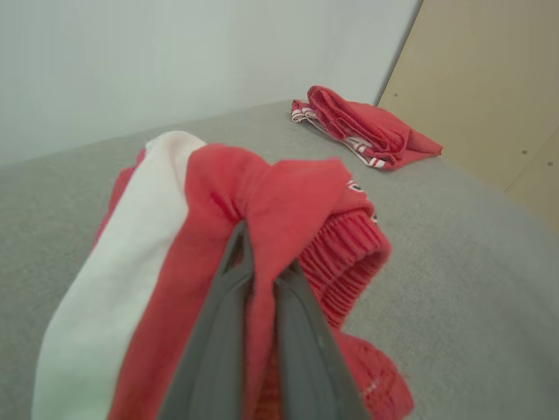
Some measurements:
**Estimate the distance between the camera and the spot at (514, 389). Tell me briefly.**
That's 212 millimetres.

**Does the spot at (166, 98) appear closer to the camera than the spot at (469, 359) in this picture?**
nope

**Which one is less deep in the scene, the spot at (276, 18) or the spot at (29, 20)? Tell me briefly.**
It looks like the spot at (29, 20) is nearer.

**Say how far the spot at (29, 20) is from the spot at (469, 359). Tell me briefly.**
It's about 565 millimetres.

